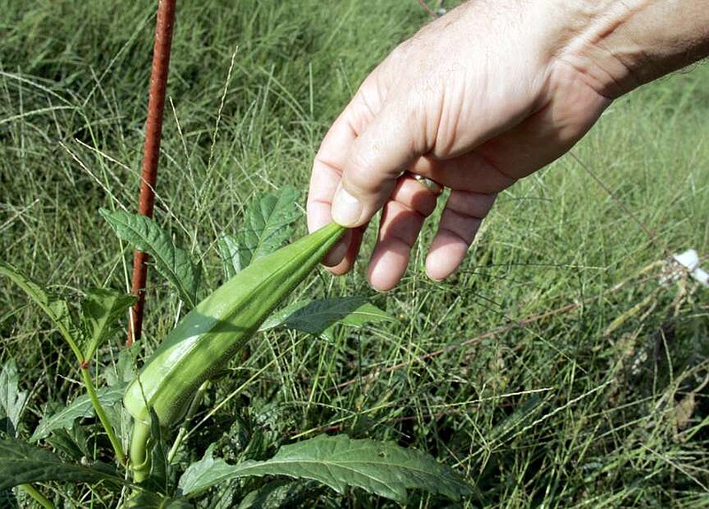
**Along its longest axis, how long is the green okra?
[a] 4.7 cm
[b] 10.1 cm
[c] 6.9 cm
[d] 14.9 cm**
[d] 14.9 cm

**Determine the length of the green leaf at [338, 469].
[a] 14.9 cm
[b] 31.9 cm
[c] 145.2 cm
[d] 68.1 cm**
[a] 14.9 cm

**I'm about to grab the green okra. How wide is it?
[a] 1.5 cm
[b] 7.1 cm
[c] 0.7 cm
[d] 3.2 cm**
[d] 3.2 cm

